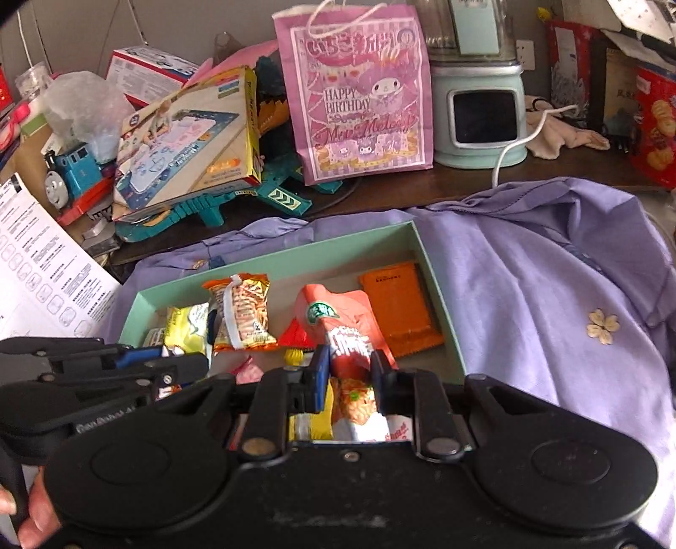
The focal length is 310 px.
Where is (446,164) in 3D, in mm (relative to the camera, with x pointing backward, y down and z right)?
(-480, -191, 160)

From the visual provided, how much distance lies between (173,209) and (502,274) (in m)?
0.534

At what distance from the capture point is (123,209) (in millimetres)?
468

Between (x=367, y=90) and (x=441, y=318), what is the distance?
0.305m

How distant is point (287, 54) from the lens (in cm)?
30.2

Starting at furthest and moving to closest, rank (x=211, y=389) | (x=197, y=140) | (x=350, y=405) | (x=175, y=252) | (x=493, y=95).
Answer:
1. (x=175, y=252)
2. (x=197, y=140)
3. (x=493, y=95)
4. (x=350, y=405)
5. (x=211, y=389)

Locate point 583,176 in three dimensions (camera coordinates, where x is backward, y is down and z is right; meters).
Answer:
(-0.402, -0.175, 0.394)

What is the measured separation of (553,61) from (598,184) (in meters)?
0.552

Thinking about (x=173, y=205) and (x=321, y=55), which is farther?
(x=173, y=205)

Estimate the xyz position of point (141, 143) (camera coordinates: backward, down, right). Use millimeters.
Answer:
(-466, -262, -400)

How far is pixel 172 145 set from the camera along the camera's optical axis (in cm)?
45.5

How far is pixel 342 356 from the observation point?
13.6 centimetres

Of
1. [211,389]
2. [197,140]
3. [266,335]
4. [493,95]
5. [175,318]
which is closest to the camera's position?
[211,389]

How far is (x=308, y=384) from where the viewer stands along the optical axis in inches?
3.84

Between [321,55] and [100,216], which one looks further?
[100,216]

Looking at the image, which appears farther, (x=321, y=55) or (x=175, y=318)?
(x=321, y=55)

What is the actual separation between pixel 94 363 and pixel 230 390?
5.58 inches

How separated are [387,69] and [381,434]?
411 millimetres

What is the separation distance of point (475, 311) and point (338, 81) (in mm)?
323

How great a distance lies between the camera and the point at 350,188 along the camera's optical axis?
496mm

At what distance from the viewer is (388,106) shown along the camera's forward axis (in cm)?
39.5

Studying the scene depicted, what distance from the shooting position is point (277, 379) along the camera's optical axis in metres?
0.087

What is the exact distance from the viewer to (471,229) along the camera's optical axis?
0.386 metres
